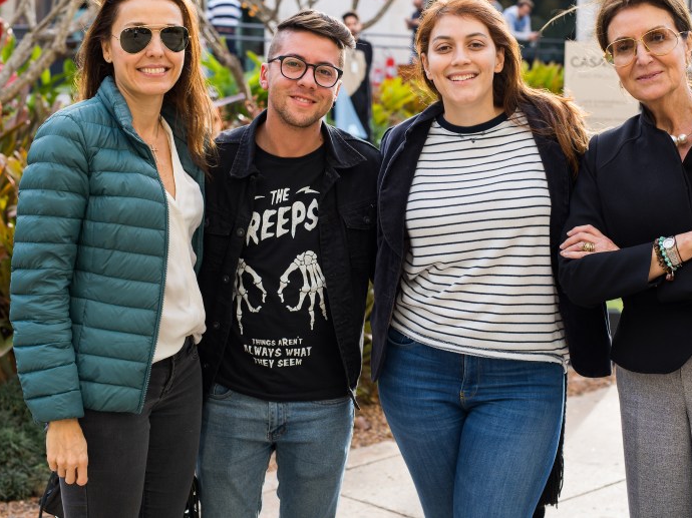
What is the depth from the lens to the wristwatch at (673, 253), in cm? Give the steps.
Opposite edges: (667, 237), (676, 270)
True size parallel to the image plane ≈ 9.0 cm
Apparent size = √((676 - 667)² + (270 - 237)²) = 34 px
Focal length ≈ 1020 px
Depth = focal length · true size / apparent size = 1020 · 9.0 / 34 = 270.0 cm
